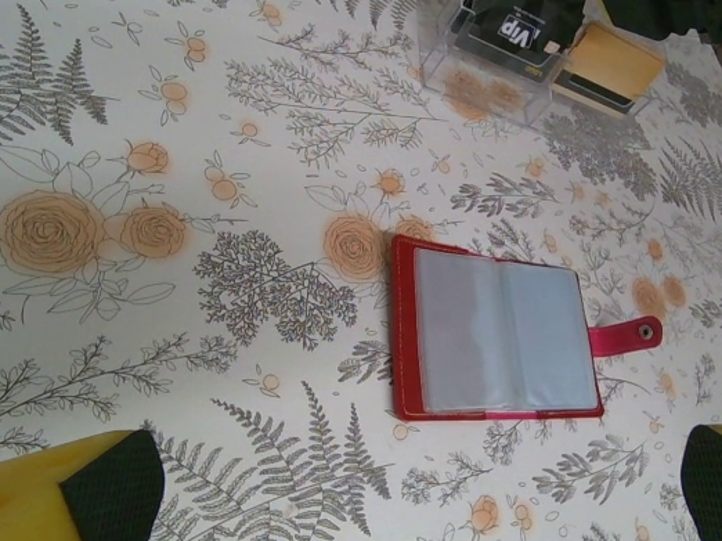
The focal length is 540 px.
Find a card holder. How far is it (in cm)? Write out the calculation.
Location: (493, 338)
Opposite edges: (526, 264), (526, 417)
Span in the image = 417 − 264 = 153 px
Real span ≈ 10.0 cm
Depth = focal length × real span ÷ span in the image = 540 × 10.0 ÷ 153 = 35.3 cm
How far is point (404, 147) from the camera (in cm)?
35.9
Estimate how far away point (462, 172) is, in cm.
37.9
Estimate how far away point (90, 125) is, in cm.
25.8
